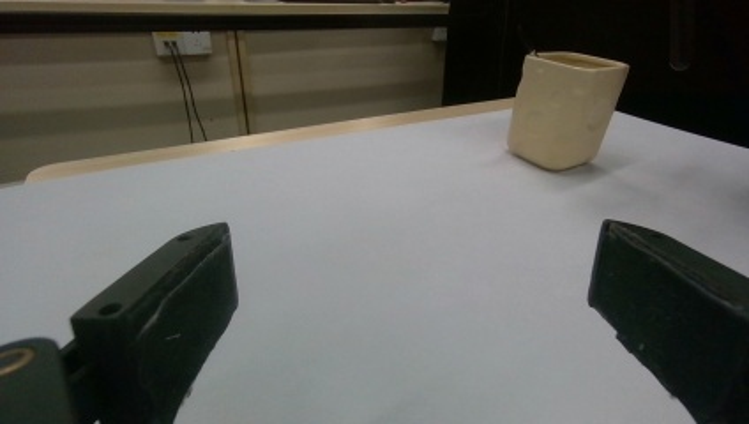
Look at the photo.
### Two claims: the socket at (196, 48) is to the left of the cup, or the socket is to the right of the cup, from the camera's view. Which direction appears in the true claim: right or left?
left

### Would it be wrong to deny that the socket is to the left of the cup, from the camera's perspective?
yes

